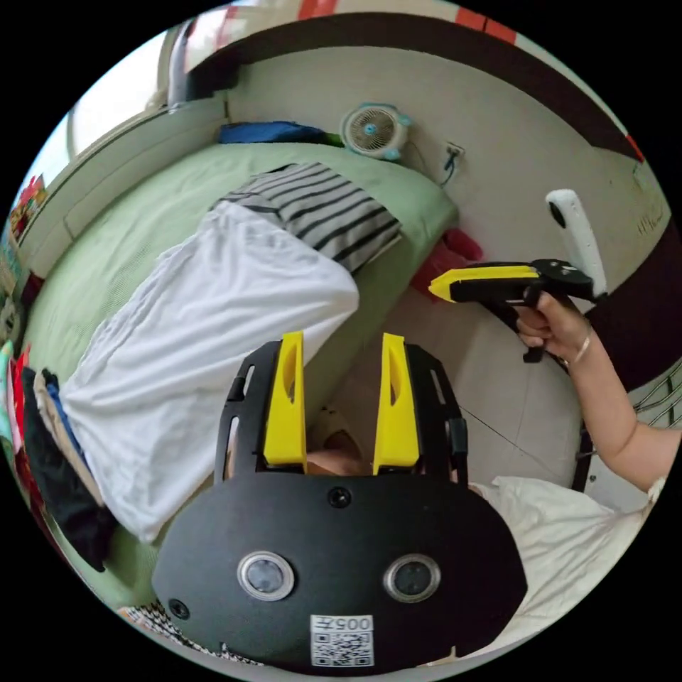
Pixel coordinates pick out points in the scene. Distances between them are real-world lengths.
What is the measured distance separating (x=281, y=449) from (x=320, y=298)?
205mm

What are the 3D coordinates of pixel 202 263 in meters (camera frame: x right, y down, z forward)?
(-0.252, -0.144, 0.280)

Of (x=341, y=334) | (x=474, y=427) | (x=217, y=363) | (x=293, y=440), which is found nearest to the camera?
(x=293, y=440)

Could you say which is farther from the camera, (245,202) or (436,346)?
(436,346)

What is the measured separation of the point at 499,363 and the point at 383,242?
96.3cm

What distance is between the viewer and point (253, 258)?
9.97 inches

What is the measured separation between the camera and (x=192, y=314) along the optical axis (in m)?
0.251

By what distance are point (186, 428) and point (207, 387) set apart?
0.064 metres

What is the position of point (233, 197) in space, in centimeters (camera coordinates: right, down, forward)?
(-22.1, -29.1, 29.1)

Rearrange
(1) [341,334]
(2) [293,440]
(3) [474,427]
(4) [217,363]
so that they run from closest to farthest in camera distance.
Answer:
(2) [293,440] → (4) [217,363] → (1) [341,334] → (3) [474,427]

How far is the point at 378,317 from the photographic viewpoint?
0.330 m

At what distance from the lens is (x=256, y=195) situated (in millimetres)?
279

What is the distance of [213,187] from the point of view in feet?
1.355

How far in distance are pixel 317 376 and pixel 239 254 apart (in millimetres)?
217

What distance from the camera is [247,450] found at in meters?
0.061

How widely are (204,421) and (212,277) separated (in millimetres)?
225

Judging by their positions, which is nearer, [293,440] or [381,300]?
[293,440]

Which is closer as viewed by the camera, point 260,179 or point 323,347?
point 323,347

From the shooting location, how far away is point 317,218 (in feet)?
0.919

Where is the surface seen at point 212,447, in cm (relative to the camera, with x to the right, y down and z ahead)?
(-16.6, 12.7, 19.7)

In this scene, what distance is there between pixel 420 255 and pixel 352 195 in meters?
0.194

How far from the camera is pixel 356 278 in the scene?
0.991ft

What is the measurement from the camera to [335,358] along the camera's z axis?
11.22 inches
